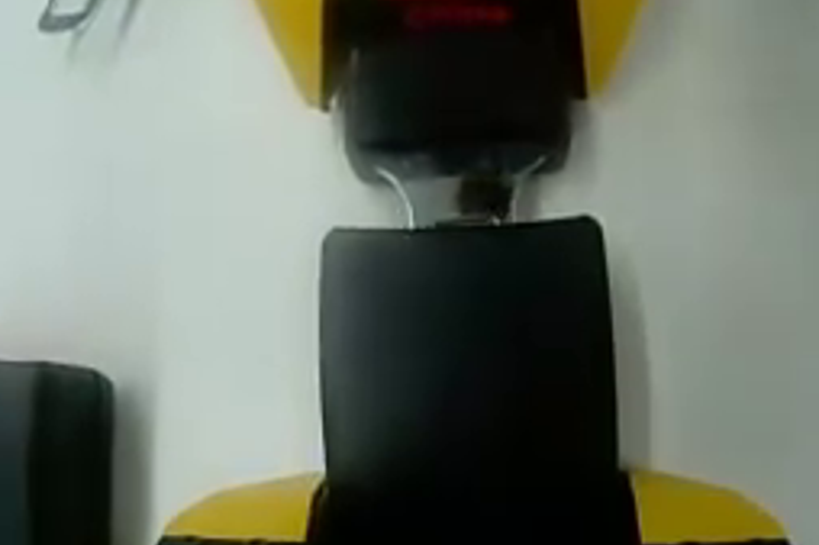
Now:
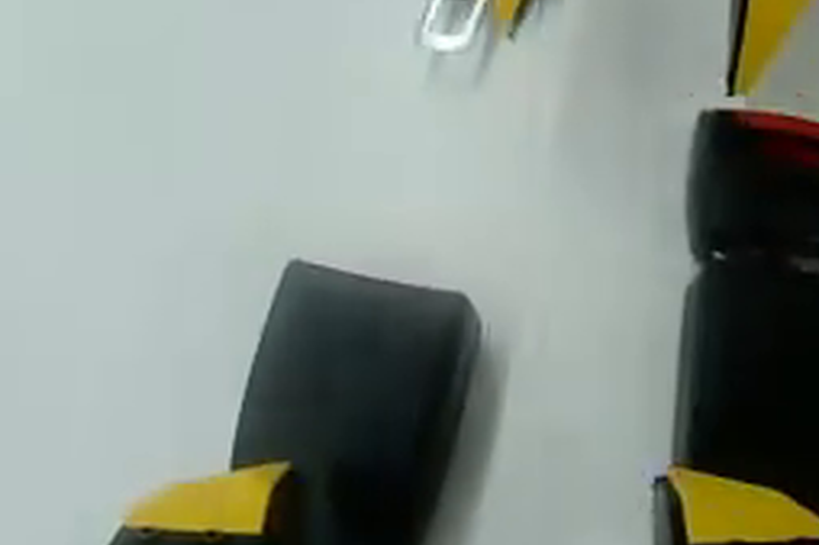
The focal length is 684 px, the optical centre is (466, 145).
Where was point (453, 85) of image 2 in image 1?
[97, 61]
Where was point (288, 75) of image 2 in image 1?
out of view
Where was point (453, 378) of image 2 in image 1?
[70, 445]
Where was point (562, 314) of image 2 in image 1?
[217, 330]
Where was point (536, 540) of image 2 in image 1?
out of view
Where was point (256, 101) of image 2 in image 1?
out of view
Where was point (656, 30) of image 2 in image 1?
out of view
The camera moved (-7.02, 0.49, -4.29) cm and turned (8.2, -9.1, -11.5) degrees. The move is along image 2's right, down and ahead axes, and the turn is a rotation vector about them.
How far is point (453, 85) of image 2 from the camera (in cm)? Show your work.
Match in image 1: (97, 61)
Lens distortion: too large to triangulate
Depth ~ 24.1 cm
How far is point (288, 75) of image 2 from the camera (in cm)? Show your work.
Match in image 1: out of view, so can't triangulate
Depth ~ 25.1 cm
